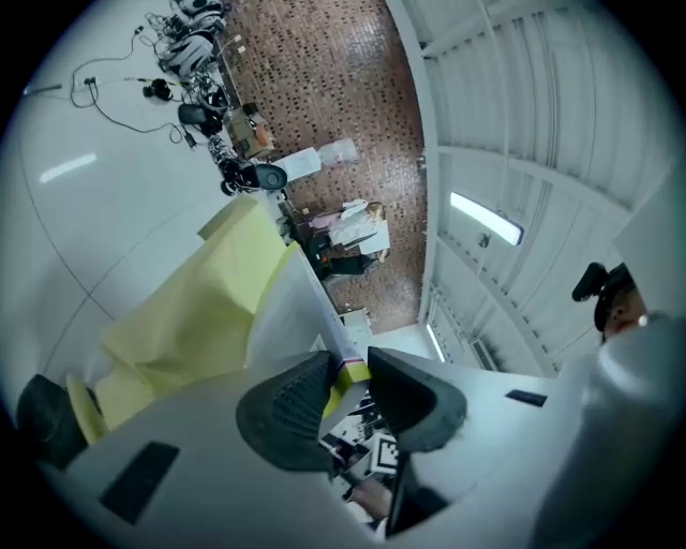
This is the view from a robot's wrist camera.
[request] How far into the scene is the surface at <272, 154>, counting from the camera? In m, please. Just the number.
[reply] 1.95
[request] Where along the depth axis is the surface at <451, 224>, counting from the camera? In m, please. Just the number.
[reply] 2.93
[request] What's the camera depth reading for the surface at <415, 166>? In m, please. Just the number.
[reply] 2.29
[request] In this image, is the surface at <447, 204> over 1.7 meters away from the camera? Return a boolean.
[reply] true
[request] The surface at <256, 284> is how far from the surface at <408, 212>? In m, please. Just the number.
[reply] 3.07
